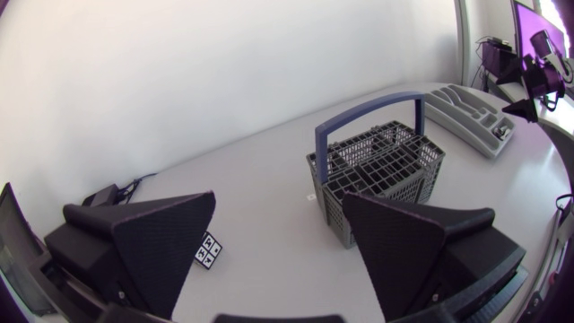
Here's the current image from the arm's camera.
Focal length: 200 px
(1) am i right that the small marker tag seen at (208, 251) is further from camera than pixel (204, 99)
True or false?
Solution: False.
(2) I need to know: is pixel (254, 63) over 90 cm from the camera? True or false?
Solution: False.
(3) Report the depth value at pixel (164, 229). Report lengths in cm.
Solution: About 6.0 cm.
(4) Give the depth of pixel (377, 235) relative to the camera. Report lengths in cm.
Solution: About 7.0 cm.
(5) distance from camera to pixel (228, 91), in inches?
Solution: About 26.0 in.
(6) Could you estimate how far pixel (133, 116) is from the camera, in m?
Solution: About 0.586 m.
